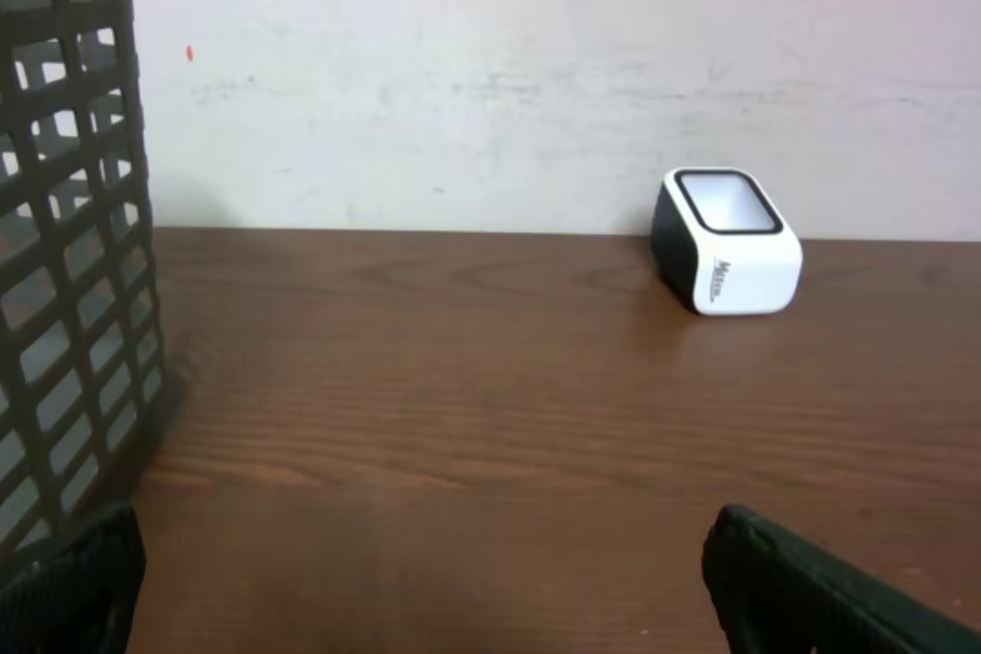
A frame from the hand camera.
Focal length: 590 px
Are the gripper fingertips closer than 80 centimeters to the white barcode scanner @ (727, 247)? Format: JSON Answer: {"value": true}
